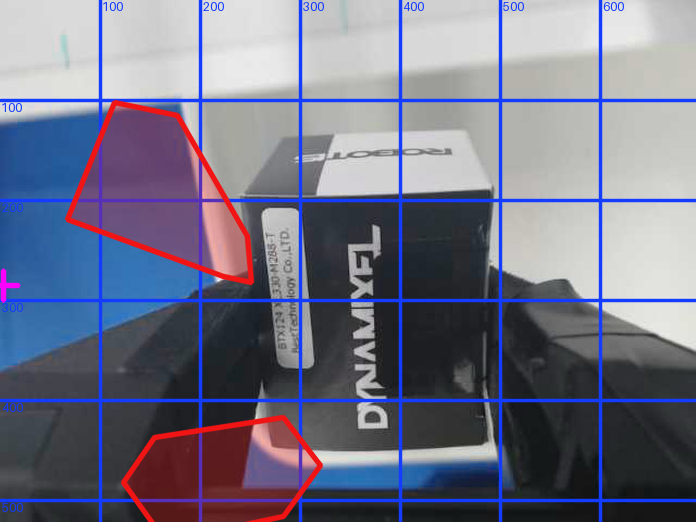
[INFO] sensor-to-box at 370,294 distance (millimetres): 129
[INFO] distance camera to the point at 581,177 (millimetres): 332
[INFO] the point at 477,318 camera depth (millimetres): 132
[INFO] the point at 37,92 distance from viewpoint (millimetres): 262
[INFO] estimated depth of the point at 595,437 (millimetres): 82
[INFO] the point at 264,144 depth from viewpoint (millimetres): 321
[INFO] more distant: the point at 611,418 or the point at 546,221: point at 546,221
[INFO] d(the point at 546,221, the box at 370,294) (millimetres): 234
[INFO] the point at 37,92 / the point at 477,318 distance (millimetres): 204
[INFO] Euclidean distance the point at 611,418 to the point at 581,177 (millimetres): 272
